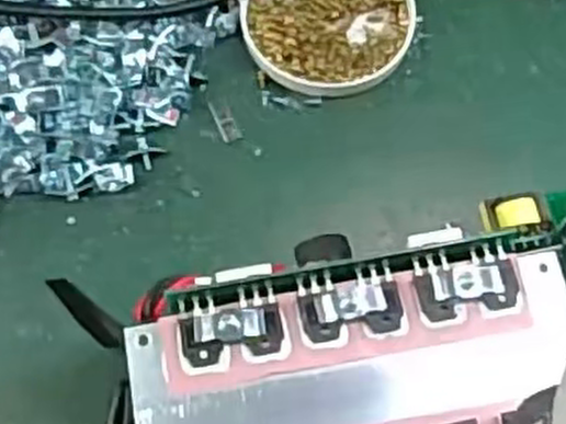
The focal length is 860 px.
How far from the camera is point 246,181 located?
0.472m

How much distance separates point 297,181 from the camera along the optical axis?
47.2 centimetres

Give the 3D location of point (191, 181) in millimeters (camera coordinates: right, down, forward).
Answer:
(-50, -17, 472)

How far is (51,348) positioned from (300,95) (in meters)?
0.192

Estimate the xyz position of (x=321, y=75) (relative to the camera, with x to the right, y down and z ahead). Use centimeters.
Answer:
(2.2, -7.7, 48.9)

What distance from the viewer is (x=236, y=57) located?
49.4 centimetres

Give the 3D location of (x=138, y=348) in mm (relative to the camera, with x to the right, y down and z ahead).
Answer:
(-55, 52, 327)

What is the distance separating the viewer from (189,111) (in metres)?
0.484

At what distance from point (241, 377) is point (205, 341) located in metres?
0.019

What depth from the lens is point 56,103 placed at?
0.464m

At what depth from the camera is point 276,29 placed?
0.494 metres

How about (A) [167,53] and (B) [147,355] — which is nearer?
(B) [147,355]

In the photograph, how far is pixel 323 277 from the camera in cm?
33.3

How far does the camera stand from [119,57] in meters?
0.476

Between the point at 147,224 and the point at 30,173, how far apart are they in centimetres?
6.7

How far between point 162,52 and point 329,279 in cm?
20.9

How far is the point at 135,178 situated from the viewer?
46.9cm

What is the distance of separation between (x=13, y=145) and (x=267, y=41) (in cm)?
15.0

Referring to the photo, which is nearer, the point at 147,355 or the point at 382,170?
the point at 147,355

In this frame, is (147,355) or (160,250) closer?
(147,355)
